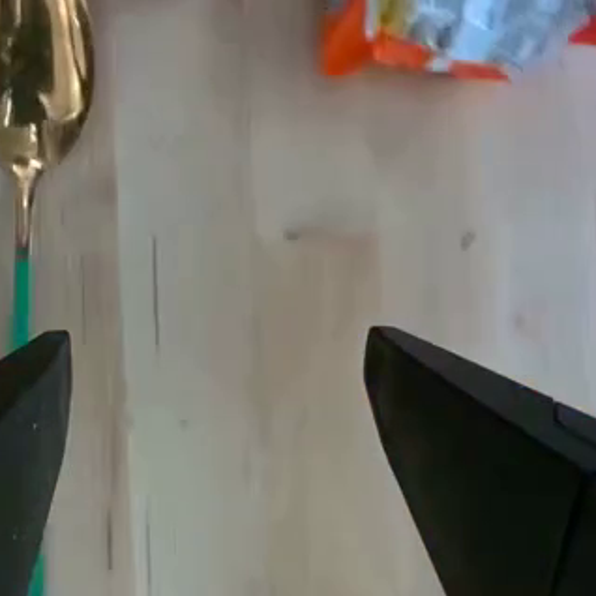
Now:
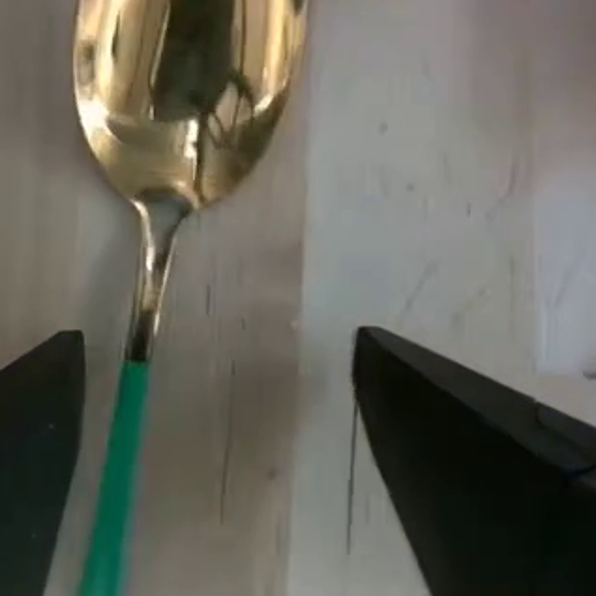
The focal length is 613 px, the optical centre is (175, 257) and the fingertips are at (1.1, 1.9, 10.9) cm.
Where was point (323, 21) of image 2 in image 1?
[114, 44]
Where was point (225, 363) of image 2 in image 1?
[76, 256]
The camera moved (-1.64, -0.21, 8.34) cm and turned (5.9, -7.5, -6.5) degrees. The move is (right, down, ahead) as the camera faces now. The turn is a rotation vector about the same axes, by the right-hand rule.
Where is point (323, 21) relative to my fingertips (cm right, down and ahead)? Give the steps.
In image 1: (114, 44)
Lens distortion: small
Without the rotation = (114, 44) rotated by (-5.9, 7.5, 6.5) degrees = (215, 112)
Parallax in x = 215 - 323 = -108 px
Pixels from centre = 215 - 175 = 40 px
Depth = (focal length * move right - pixels from centre * move ahead) / parallax = (613 * (-1.64) - 40 * 8.34) / (-108) = (-1005.32 - 333.6) / (-108) = -1338.92 / (-108) = 12.4 cm
Right of the camera = (x - centre x) * depth / focal length = (323 - 175) * 12.4 / 613 = 3.0 cm
Down from the camera = (y - centre y) * depth / focal length = (21 - 257) * 12.4 / 613 = -4.8 cm
Offset = (right, down, depth) - fingertips = (3.0, -4.8, 12.4) - (1.1, 1.9, 10.9) = (1.9, -6.7, 1.5) cm
Between the fingers? no
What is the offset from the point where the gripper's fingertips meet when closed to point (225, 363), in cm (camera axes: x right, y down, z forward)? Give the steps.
In image 1: (76, 256)
Lens distortion: small
Without the rotation = (76, 256) rotated by (-5.9, 7.5, 6.5) degrees = (154, 312)
Parallax in x = 154 - 225 = -71 px
Pixels from centre = 154 - 175 = -21 px
Depth = (focal length * move right - pixels from centre * move ahead) / parallax = (613 * (-1.64) - (-21) * 8.34) / (-71) = (-1005.32 - (-175.14)) / (-71) = -830.18 / (-71) = 11.7 cm
Right of the camera = (x - centre x) * depth / focal length = (225 - 175) * 11.7 / 613 = 1.0 cm
Down from the camera = (y - centre y) * depth / focal length = (363 - 257) * 11.7 / 613 = 2.0 cm
Offset = (right, down, depth) - fingertips = (1.0, 2.0, 11.7) - (1.1, 1.9, 10.9) = (-0.1, 0.1, 0.8) cm
Between the fingers? maybe
